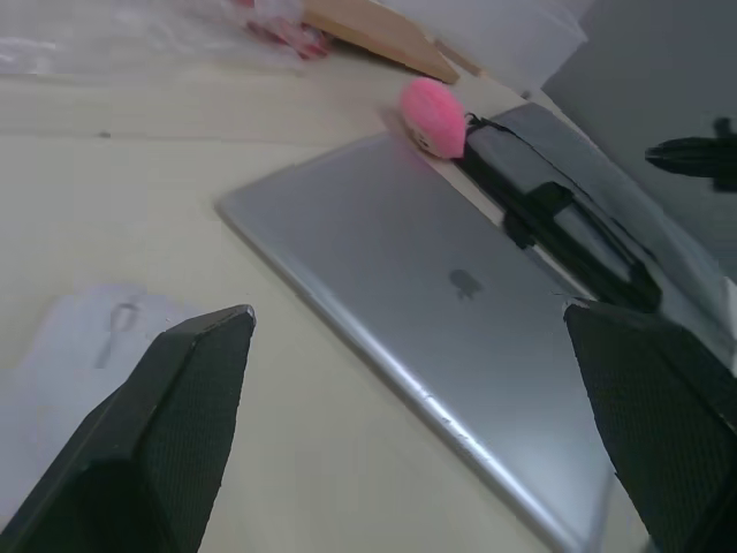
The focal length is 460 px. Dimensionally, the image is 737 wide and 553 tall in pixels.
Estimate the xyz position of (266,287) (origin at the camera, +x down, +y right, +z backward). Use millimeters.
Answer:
(8, -63, -279)

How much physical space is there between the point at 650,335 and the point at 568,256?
43.2cm

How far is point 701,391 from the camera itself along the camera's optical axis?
0.06m

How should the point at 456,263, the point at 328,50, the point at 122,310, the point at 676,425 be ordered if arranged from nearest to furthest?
the point at 676,425
the point at 122,310
the point at 456,263
the point at 328,50

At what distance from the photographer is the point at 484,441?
27.6cm

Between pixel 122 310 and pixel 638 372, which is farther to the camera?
pixel 122 310

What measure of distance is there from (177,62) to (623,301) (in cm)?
47.5

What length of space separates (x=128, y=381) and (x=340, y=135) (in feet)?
1.32

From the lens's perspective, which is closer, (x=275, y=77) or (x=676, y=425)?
(x=676, y=425)

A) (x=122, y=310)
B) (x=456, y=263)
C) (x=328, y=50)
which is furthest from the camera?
(x=328, y=50)

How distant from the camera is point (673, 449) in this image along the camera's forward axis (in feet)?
0.22

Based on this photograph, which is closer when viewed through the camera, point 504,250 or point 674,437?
point 674,437

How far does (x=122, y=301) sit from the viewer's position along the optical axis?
0.22 m

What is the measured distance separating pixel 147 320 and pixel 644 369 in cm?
21.2

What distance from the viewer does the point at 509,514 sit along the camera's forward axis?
10.04 inches

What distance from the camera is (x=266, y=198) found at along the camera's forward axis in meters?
0.33

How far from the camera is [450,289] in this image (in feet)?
1.17

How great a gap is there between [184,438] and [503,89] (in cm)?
87.2

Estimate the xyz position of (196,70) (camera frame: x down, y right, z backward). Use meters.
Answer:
(-0.177, -0.151, -0.395)

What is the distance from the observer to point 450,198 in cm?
45.4

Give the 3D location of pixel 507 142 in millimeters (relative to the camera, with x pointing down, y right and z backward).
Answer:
(-158, 165, -546)

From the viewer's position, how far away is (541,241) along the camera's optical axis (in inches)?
19.13

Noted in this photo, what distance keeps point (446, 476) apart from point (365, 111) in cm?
38.0
